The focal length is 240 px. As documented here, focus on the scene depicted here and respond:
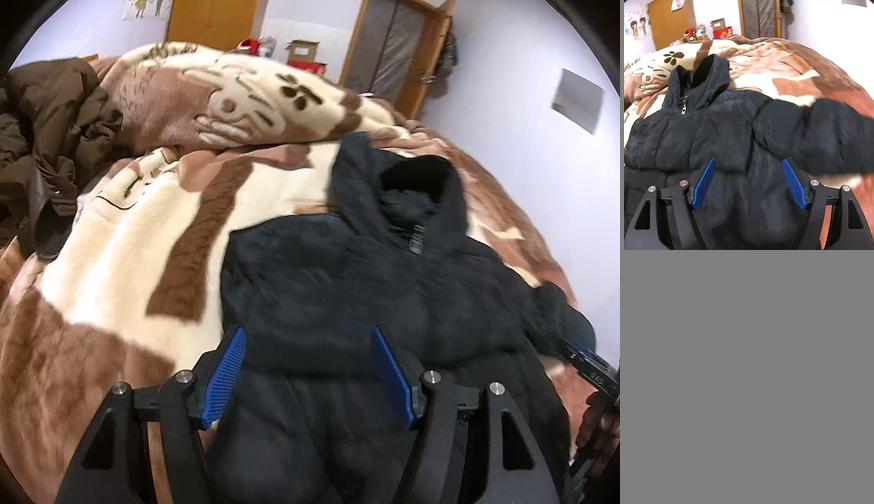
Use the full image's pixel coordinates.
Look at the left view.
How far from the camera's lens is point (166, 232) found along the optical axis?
0.946ft

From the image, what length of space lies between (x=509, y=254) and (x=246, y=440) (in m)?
0.63

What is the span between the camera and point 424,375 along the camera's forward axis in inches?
2.80

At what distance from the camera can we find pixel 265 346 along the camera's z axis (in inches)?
7.32

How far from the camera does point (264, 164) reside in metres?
0.44

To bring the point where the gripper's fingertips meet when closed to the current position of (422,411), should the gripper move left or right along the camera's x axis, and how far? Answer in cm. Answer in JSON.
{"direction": "right", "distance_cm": 3.7}

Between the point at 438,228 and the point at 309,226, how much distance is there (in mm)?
229

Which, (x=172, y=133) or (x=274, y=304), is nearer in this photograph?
(x=274, y=304)

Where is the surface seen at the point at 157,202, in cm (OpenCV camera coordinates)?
(-22.9, -9.8, 30.4)

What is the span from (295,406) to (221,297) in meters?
0.12

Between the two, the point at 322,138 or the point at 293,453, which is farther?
the point at 322,138

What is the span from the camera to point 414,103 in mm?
1634

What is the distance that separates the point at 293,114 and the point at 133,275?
470mm

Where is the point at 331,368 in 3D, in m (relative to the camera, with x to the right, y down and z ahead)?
(0.022, 0.087, 0.188)

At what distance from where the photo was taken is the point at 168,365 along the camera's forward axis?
0.18 meters

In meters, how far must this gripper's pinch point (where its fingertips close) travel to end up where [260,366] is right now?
0.08

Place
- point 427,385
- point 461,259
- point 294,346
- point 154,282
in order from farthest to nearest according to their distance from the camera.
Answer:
point 461,259 → point 154,282 → point 294,346 → point 427,385

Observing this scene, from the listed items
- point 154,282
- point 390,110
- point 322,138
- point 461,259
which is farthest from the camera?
point 390,110

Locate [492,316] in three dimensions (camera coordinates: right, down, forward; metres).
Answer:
(0.258, 0.070, 0.249)

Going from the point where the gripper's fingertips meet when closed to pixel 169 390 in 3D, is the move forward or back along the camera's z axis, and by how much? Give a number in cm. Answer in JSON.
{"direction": "back", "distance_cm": 6.9}

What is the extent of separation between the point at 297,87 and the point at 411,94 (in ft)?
6.88

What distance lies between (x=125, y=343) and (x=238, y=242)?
166 mm

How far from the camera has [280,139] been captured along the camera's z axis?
0.51 metres

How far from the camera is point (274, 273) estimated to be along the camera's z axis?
0.22 m

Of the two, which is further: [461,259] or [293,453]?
[461,259]

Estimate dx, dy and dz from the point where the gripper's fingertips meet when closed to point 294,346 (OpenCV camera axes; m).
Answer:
(-0.009, 0.032, 0.060)

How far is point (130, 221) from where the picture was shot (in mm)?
271
